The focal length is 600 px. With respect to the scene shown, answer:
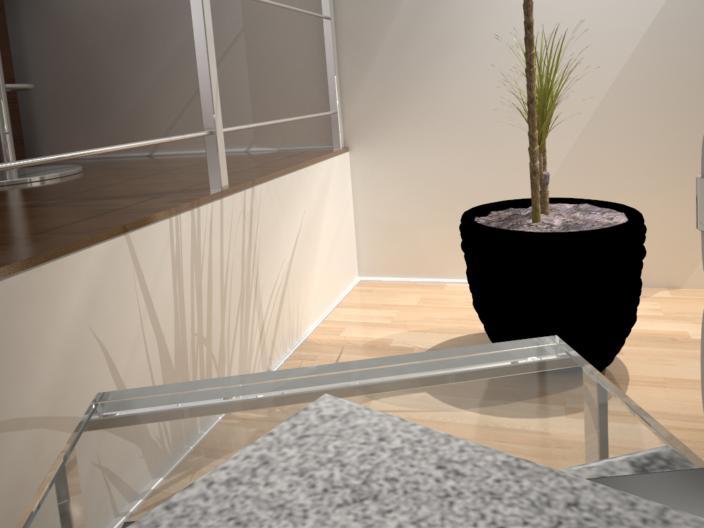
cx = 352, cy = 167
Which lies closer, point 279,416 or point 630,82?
point 279,416

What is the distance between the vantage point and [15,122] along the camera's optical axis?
2266 millimetres

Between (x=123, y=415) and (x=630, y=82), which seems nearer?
(x=123, y=415)

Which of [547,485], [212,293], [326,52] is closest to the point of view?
[547,485]

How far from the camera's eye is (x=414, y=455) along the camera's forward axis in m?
0.22

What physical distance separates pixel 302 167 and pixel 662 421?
980 millimetres

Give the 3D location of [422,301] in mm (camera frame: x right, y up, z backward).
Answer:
(209, -396, -1782)

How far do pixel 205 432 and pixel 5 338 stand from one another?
1.44ft

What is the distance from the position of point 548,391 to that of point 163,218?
76 centimetres

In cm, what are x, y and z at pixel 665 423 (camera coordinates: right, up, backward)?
(56, -46, -108)

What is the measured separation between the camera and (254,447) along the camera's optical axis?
0.23 metres

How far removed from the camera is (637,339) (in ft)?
4.67

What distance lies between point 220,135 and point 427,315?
800 millimetres

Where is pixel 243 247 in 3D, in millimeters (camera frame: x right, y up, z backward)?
(-233, -171, -1288)

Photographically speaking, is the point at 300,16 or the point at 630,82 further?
the point at 300,16

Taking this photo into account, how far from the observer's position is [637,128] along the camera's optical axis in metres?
1.70

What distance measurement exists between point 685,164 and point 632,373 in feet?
2.28

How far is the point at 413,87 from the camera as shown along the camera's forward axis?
1883mm

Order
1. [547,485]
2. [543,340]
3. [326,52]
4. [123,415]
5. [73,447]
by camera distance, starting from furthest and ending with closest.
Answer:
1. [326,52]
2. [543,340]
3. [123,415]
4. [73,447]
5. [547,485]

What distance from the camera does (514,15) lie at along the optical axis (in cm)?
176

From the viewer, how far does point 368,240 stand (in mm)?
2002

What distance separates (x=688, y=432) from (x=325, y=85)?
136 centimetres

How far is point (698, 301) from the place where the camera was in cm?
162
